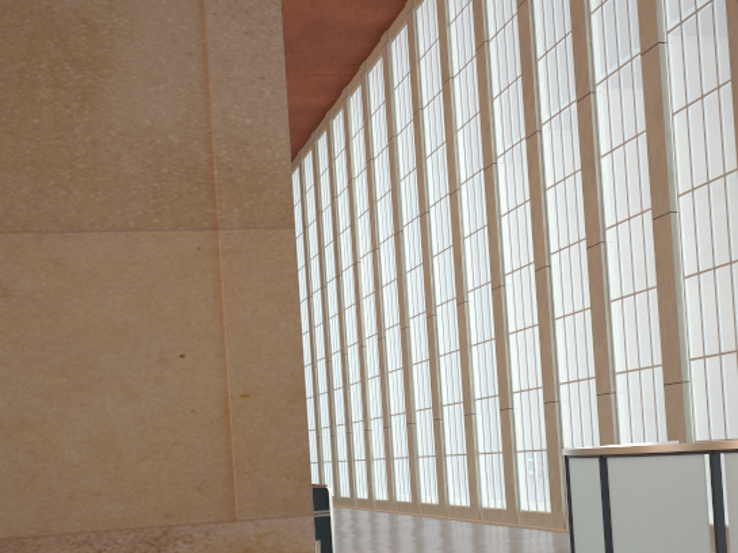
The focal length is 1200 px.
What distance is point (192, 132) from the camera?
871cm

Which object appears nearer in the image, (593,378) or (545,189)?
(593,378)

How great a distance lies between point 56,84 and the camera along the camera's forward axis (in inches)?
336

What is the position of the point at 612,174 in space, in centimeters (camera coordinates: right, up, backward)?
(556, 230, -2776)

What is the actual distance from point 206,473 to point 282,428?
62cm

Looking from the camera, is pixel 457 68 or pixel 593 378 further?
pixel 457 68

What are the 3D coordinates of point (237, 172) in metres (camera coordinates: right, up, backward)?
(-0.93, 0.72, -8.72)

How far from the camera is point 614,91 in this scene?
27.7 meters

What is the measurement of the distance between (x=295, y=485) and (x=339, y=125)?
4588 cm

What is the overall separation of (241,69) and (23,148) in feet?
5.33

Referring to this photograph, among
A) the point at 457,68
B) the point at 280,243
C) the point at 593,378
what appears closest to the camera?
the point at 280,243

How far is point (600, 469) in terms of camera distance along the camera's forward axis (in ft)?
46.0

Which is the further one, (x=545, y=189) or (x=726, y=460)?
(x=545, y=189)

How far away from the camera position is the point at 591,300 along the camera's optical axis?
28.5m

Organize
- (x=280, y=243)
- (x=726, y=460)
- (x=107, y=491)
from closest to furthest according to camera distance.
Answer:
(x=107, y=491), (x=280, y=243), (x=726, y=460)

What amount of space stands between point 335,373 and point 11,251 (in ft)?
157

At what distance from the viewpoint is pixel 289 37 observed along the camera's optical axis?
149ft

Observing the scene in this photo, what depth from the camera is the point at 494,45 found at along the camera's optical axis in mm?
34980

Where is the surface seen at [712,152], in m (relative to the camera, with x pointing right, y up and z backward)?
(6.66, 2.37, -23.56)

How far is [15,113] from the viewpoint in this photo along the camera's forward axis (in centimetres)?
843

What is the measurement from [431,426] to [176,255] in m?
33.5

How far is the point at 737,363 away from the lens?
22559 mm

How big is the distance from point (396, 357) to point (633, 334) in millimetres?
19544
